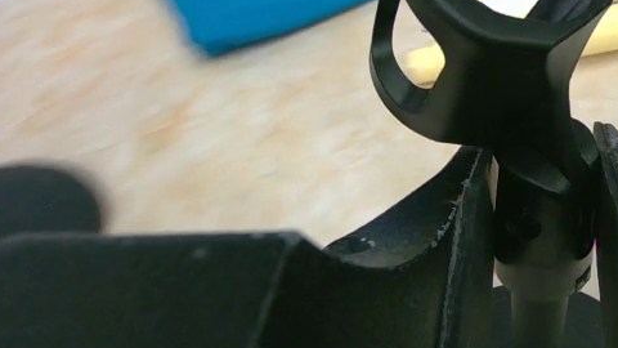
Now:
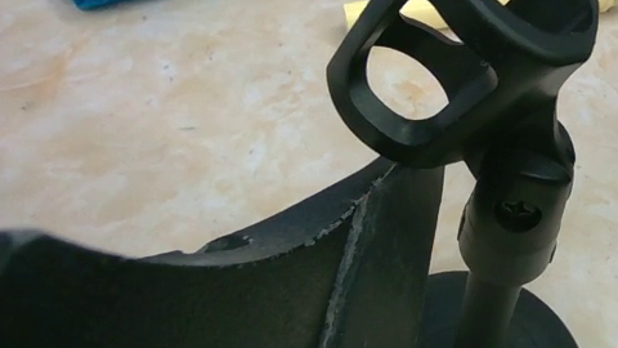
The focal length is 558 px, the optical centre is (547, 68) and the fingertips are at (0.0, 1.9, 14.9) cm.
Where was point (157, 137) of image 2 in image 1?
[246, 181]
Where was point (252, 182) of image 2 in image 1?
[317, 227]
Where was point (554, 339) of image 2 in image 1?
out of view
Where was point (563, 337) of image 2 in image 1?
out of view
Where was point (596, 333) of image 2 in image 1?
out of view
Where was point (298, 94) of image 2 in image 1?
[365, 141]
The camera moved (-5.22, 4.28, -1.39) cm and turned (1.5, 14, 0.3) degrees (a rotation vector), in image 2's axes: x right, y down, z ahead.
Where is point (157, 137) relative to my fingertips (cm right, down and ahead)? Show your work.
Match in image 1: (246, 181)
Lens distortion: small
Corrected for the turn = (246, 181) rotated by (-1.5, -14, -0.3) degrees = (36, 222)
Shift in x = 36 - 157 = -121 px
Pixels from centre = 36 - 547 = -511 px
Depth = (focal length * move right - pixels from centre * move ahead) / shift = (558 * (-5.22) - (-511) * (-1.39)) / (-121) = (-2912.76 - 710.29) / (-121) = -3623.05 / (-121) = 29.9 cm
Right of the camera: about -21.2 cm
Down from the camera: about 3.7 cm
Offset = (right, down, depth) - fingertips = (-21.2, 3.7, 29.9) - (0.0, 1.9, 14.9) = (-21.2, 1.8, 15.0) cm
Between the fingers? no
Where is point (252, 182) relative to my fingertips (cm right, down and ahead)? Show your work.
Match in image 1: (317, 227)
Lens distortion: small
Corrected for the turn = (317, 227) rotated by (-1.5, -14, -0.3) degrees = (134, 270)
Shift in x = 134 - 252 = -118 px
Pixels from centre = 134 - 547 = -413 px
Depth = (focal length * move right - pixels from centre * move ahead) / shift = (558 * (-5.22) - (-413) * (-1.39)) / (-118) = (-2912.76 - 574.07) / (-118) = -3486.83 / (-118) = 29.5 cm
Right of the camera = (x - centre x) * depth / focal length = (252 - 547) * 29.5 / 558 = -15.6 cm
Down from the camera = (y - centre y) * depth / focal length = (182 - 68) * 29.5 / 558 = 6.0 cm
Offset = (right, down, depth) - fingertips = (-15.6, 6.0, 29.5) - (0.0, 1.9, 14.9) = (-15.6, 4.1, 14.6) cm
Between the fingers? no
